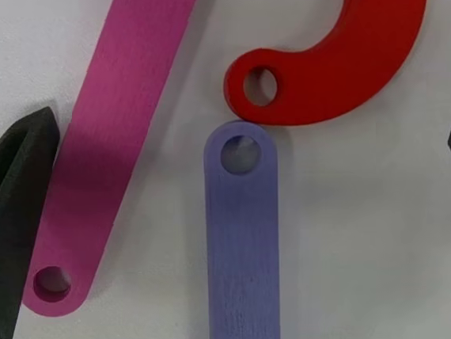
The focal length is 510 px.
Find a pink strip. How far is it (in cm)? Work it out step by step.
Location: (88, 149)
Edges: (87, 71), (158, 98)
Size in pixels = sqrt((158 - 87)^2 + (98 - 71)^2) = 76 px
True size: about 1.8 cm
Depth = focal length * true size / size in pixels = 510 * 1.8 / 76 = 12.1 cm
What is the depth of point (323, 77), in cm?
12.6
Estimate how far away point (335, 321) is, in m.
0.14
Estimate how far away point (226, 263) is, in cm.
12.9
